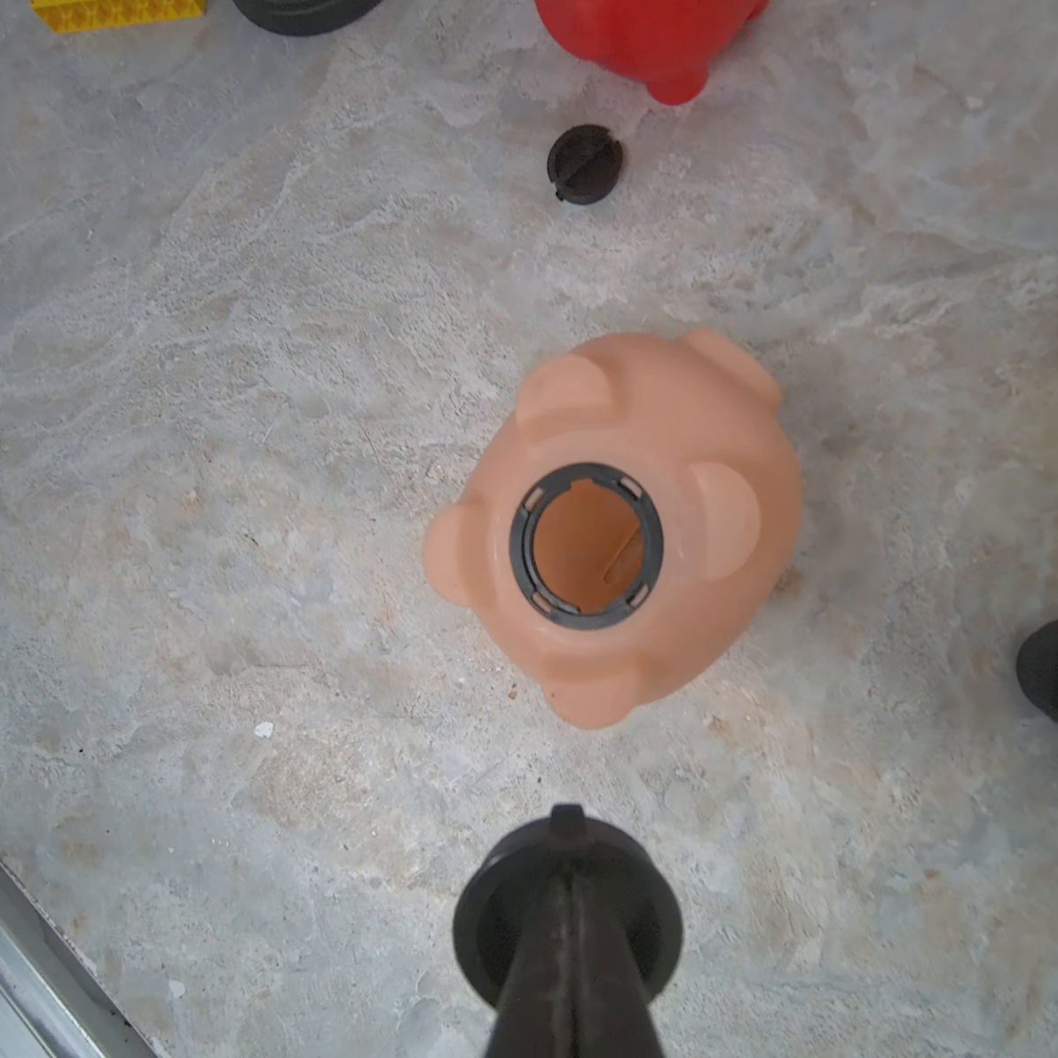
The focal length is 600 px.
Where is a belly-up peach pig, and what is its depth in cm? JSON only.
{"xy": [747, 508], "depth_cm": 15.3}
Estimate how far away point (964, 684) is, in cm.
23.7
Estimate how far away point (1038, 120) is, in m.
0.265
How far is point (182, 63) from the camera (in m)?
0.339
